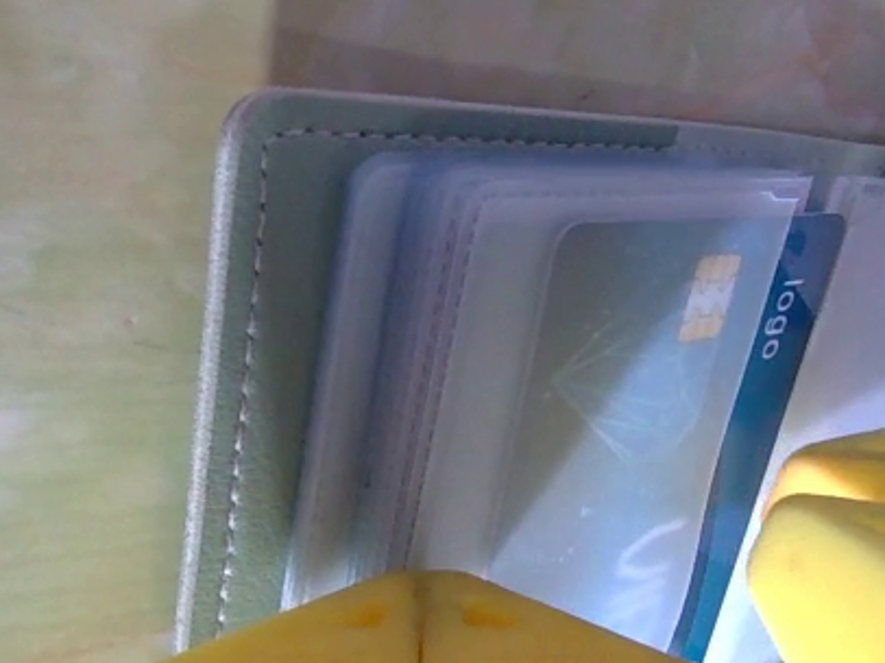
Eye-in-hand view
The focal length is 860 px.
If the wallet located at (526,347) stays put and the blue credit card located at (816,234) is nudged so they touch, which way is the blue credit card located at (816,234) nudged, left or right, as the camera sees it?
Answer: left
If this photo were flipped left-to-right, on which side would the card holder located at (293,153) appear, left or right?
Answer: right
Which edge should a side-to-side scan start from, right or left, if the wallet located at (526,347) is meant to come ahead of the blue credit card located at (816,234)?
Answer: left
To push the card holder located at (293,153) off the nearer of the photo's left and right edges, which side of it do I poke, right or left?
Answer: right
